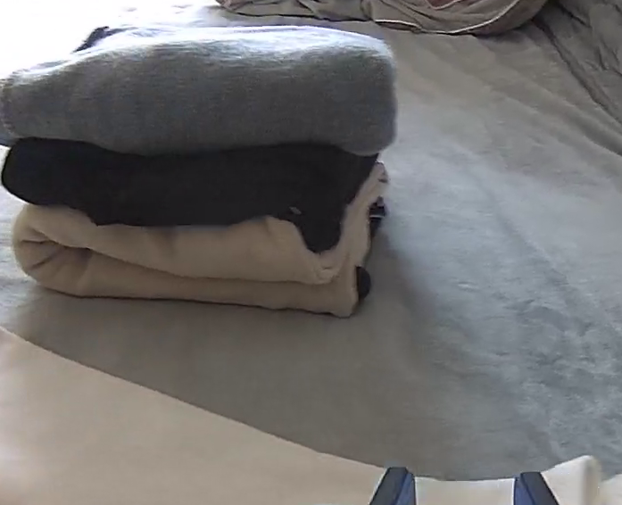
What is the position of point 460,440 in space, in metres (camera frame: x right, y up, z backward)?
(0.062, -0.079, -0.268)

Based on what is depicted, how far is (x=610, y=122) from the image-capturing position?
56.7 cm

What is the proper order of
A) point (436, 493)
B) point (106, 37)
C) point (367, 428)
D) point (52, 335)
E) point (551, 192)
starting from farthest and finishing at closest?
point (551, 192) → point (106, 37) → point (52, 335) → point (367, 428) → point (436, 493)

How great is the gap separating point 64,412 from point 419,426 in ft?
0.525

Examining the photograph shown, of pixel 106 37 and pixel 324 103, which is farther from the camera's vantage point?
pixel 106 37

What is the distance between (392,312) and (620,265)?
0.147 metres

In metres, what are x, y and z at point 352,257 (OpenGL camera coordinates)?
(0.021, -0.002, -0.337)

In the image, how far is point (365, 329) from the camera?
334 mm

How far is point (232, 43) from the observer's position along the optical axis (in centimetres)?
29.6

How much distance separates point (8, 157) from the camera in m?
0.319

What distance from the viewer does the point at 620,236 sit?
15.54 inches

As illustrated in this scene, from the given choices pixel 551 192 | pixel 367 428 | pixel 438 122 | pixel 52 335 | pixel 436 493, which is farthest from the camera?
pixel 438 122

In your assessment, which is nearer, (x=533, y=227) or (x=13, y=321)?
(x=13, y=321)

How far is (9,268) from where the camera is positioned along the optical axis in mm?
375

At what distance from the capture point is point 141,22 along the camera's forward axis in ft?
2.867

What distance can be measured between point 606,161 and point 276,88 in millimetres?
326

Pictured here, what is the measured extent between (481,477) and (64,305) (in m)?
0.235

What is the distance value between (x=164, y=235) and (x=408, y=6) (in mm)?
680

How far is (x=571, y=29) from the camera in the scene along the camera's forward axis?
2.708 feet

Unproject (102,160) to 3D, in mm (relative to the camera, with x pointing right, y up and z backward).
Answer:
(-102, 45, -311)

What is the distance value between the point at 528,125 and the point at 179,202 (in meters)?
0.370

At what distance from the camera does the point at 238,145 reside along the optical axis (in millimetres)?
298

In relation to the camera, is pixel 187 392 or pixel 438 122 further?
pixel 438 122
